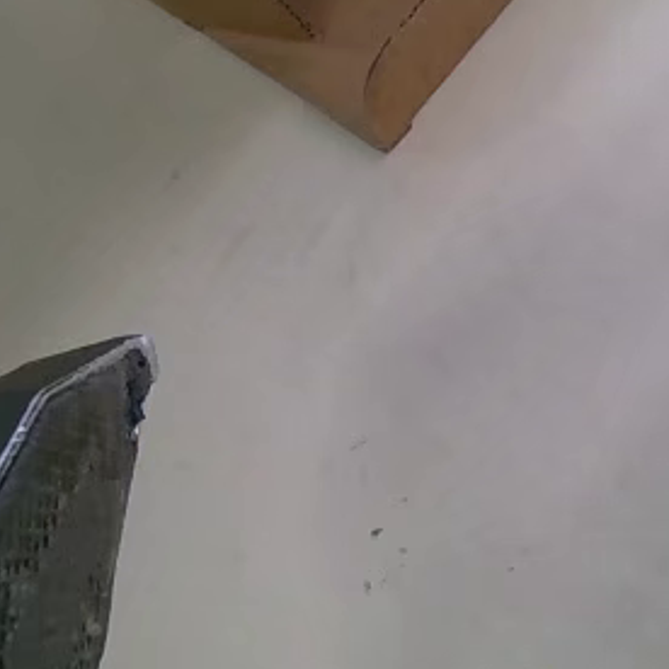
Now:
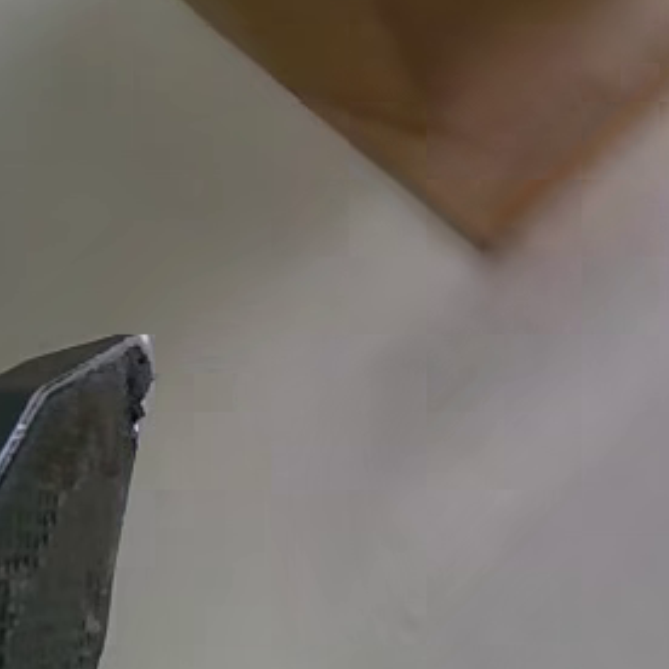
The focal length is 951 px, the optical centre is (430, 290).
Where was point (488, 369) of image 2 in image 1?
[388, 262]
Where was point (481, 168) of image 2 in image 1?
[370, 61]
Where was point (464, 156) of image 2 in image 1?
[353, 52]
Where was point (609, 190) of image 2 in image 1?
[497, 58]
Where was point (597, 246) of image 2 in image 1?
[488, 117]
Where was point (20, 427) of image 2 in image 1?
on the gripper
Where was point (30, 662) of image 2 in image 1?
on the gripper
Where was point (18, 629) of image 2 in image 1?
on the gripper
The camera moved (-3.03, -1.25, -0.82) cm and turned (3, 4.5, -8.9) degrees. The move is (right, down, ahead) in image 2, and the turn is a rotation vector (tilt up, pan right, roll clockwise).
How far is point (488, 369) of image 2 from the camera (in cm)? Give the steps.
Match in image 1: (388, 262)
Lens distortion: small
Corrected for the turn = (388, 262) rotated by (-3, -4.5, 8.9) degrees = (314, 300)
Disparity in x = 314 − 488 = -174 px
Pixels from centre = 314 − 430 = -116 px
Depth = (focal length × move right − pixels from centre × move ahead) / disparity = (951 × (-3.03) − (-116) × (-0.82)) / (-174) = (-2881.53 − 95.12) / (-174) = -2976.65 / (-174) = 17.1 cm
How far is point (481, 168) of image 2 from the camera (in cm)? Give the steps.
Match in image 1: (370, 61)
Lens distortion: small
Corrected for the turn = (370, 61) rotated by (-3, -4.5, 8.9) degrees = (328, 99)
Disparity in x = 328 − 481 = -153 px
Pixels from centre = 328 − 430 = -102 px
Depth = (focal length × move right − pixels from centre × move ahead) / disparity = (951 × (-3.03) − (-102) × (-0.82)) / (-153) = (-2881.53 − 83.64) / (-153) = -2965.17 / (-153) = 19.4 cm
